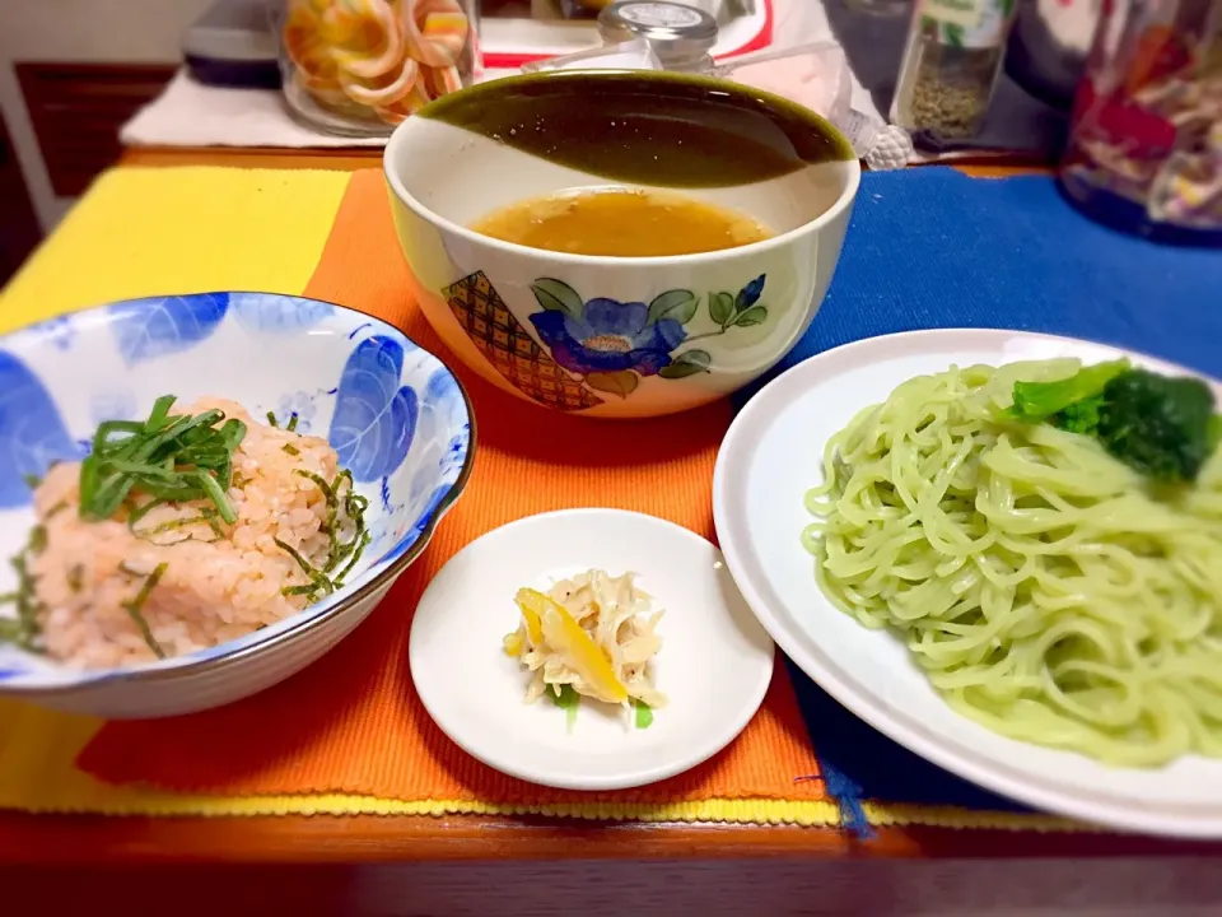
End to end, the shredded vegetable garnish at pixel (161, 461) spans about 4.9 centimeters.
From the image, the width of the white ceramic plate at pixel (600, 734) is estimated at 10.3 centimeters.
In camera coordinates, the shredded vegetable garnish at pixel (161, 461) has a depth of 35.3 centimeters.
